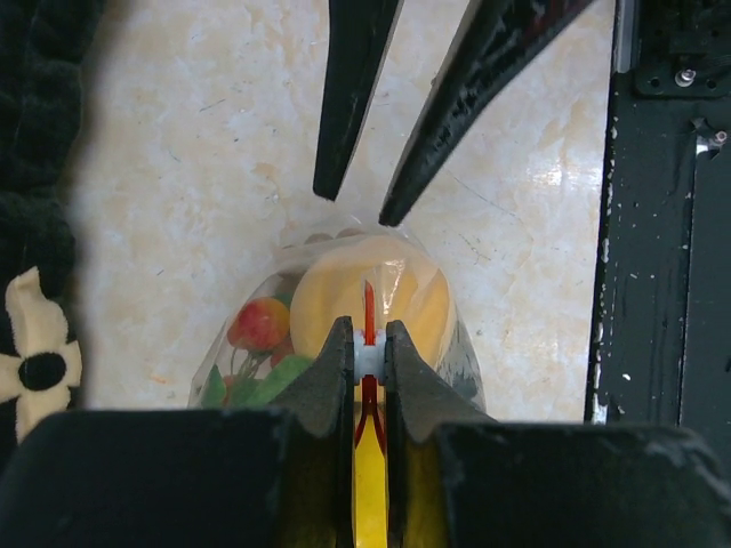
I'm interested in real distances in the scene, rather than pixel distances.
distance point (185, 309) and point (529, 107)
It comes to 0.332 metres.

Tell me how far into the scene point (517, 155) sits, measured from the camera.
Around 0.358 metres.

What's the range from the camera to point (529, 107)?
Maybe 0.359 metres.

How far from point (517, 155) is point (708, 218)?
roughly 0.150 metres

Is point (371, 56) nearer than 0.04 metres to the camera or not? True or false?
false

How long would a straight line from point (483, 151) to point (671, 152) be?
Looks like 0.143 metres.

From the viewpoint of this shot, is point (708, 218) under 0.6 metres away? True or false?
true

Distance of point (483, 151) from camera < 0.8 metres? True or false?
true

